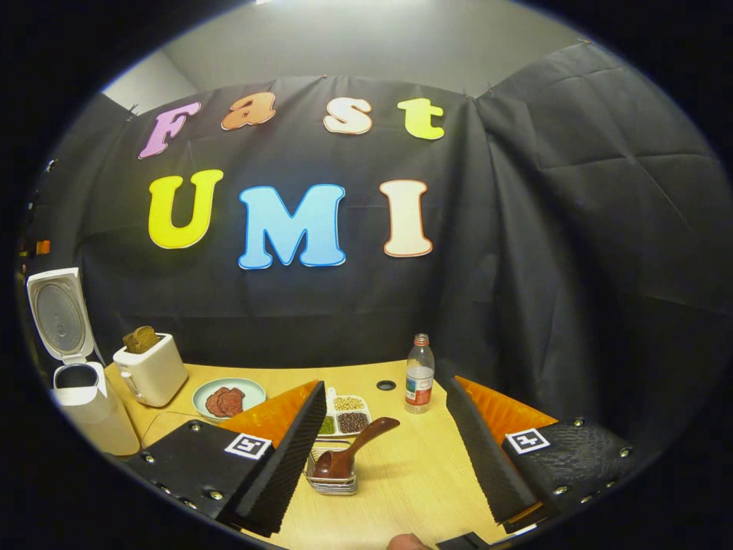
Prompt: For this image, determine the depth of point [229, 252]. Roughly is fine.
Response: Maybe 0.72 m.

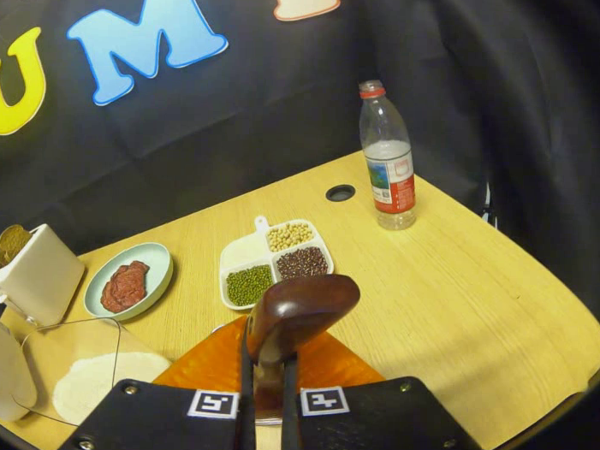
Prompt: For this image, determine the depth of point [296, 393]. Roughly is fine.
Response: Maybe 0.08 m.

